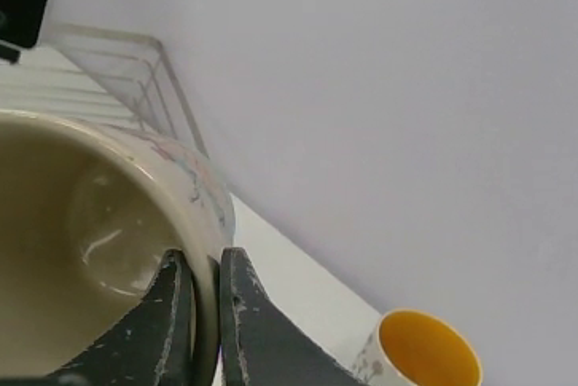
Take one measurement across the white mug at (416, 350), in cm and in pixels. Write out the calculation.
True size ≈ 9.1 cm
Edges: (362, 349), (475, 353)
Size in the image = √((475 − 362)² + (353 − 349)²) = 113 px
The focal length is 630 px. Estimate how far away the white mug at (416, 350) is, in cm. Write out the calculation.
Depth = focal length × true size / size in the image = 630 × 9.1 / 113 = 50.7 cm
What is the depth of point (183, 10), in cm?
76.9
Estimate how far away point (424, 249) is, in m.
0.636
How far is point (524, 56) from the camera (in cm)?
52.5
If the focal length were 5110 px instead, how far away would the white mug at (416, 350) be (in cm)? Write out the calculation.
Depth = focal length × true size / size in the image = 5110 × 9.1 / 113 = 411.5 cm
